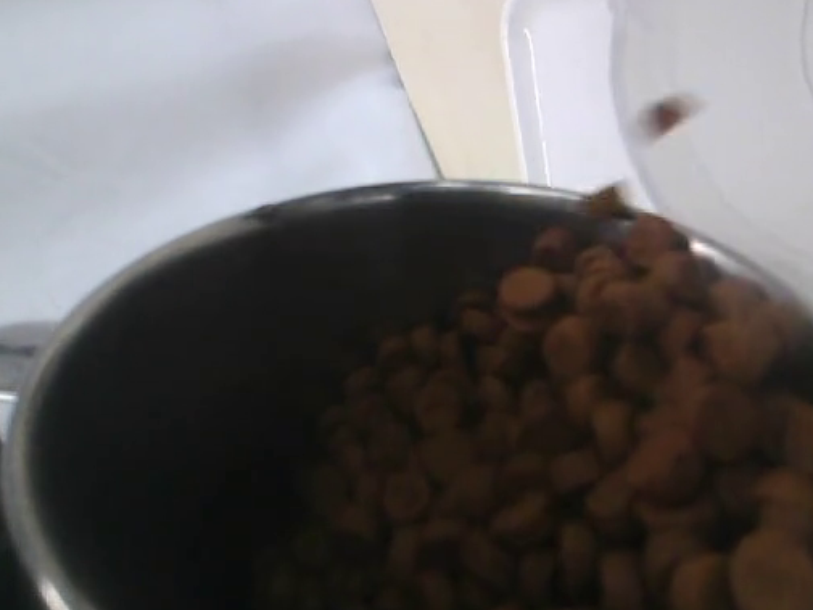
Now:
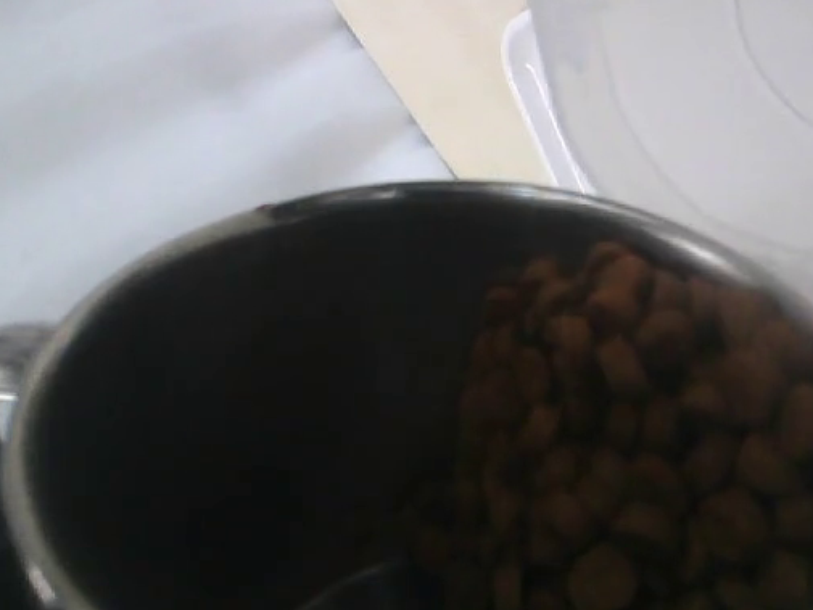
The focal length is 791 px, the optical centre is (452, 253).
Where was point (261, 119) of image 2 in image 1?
[237, 16]
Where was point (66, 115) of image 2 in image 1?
out of view
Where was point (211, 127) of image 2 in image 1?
[182, 10]
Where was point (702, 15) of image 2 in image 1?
[773, 14]
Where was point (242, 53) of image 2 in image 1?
out of view
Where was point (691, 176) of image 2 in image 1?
[726, 168]
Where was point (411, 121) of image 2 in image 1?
[389, 58]
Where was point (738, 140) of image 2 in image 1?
[774, 145]
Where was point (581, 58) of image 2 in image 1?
[655, 25]
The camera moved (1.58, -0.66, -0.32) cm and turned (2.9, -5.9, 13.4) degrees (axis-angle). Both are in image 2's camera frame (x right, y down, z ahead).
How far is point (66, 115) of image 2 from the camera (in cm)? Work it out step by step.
Same point in image 1: out of view, so can't triangulate
Depth by eye ≈ 54.6 cm
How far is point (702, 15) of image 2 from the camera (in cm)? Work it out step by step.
Same point in image 1: (773, 14)
Lens distortion: small
Without the rotation = (773, 14) rotated by (-2.9, 5.9, -13.4) degrees = (802, -32)
Parallax in x = 802 - 702 = 100 px
Pixels from centre = 802 - 452 = 350 px
Depth = (focal length · move right - pixels from centre · move ahead) / parallax = (791 · 1.58 - 350 · (-0.32)) / 100 = (1249.78 - (-112)) / 100 = 1361.78 / 100 = 13.6 cm
